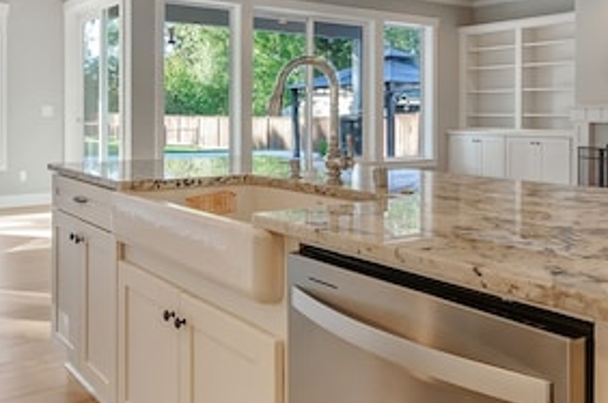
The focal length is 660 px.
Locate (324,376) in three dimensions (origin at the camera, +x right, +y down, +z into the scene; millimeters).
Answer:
(34, 330, 1281)

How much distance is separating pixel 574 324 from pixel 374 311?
33cm

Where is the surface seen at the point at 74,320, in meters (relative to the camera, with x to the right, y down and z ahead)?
(-0.92, 0.47, 2.60)

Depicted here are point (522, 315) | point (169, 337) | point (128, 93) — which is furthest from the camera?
point (128, 93)

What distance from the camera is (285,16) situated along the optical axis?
7.22 meters

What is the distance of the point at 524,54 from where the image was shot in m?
8.31

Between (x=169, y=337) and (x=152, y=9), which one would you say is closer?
(x=169, y=337)

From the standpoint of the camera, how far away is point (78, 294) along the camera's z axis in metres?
2.53

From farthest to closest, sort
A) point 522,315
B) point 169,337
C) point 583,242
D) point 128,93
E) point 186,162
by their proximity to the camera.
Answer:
point 128,93
point 186,162
point 169,337
point 583,242
point 522,315

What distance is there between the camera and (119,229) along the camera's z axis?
2.09m

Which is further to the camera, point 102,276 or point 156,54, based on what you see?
point 156,54

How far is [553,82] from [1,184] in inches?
267

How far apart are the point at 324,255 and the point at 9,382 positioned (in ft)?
6.75

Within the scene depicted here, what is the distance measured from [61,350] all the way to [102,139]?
15.0ft

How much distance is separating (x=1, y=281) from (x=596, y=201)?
385 cm

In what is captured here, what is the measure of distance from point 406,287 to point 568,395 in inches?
11.6

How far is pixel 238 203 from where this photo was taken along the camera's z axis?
2470 mm

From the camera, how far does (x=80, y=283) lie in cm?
250

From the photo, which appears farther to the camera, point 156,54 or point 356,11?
point 356,11

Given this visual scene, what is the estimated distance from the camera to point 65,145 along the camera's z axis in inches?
309

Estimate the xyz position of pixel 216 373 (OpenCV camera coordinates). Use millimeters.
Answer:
(-221, 422, 1638)

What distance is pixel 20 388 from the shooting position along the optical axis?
269 centimetres

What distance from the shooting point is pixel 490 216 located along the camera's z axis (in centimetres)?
140
